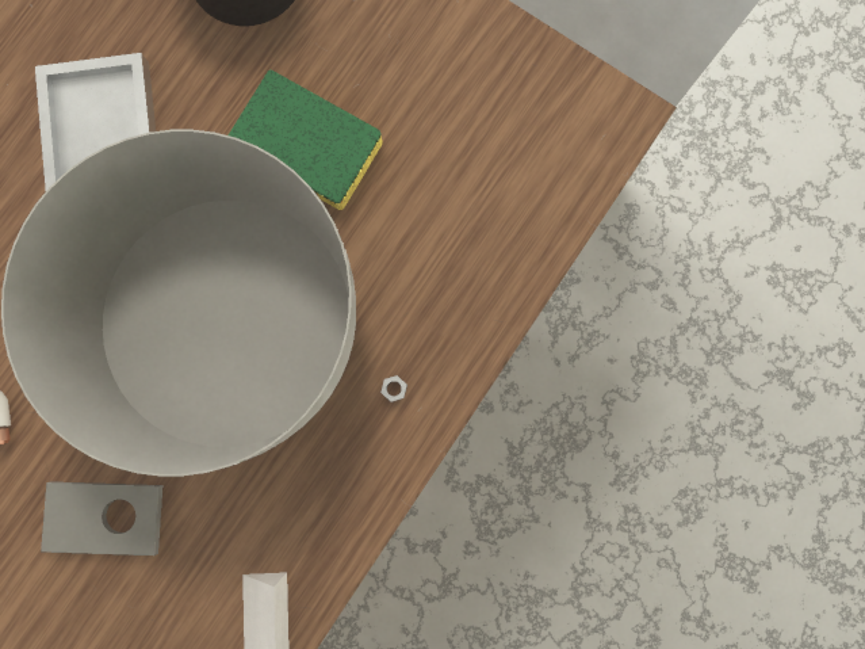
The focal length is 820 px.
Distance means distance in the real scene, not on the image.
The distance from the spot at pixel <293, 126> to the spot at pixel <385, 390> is 23.2 cm.
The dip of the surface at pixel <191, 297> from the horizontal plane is 0°.
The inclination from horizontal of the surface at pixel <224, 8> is 88°.
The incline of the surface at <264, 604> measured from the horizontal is 57°.
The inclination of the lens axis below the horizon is 84°.
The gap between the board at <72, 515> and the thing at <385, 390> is 19.5 cm.
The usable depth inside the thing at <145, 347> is 13.6 cm.
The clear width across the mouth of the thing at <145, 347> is 23.3 cm.
